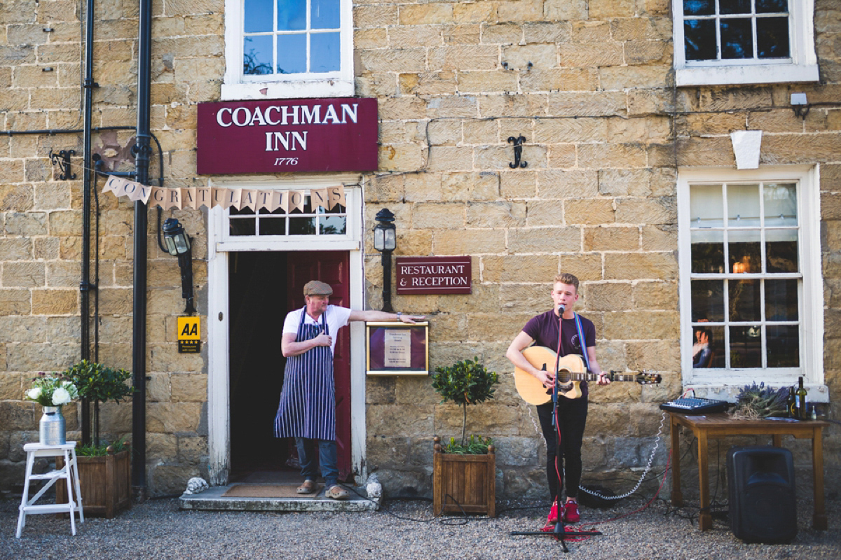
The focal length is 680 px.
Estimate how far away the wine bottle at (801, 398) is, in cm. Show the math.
Edges: (800, 376), (800, 419)
Physical span ~ 31.1 cm
Span in the image = 419 - 376 = 43 px
Depth = focal length * physical span / span in the image = 680 * 31.1 / 43 = 491.8 cm
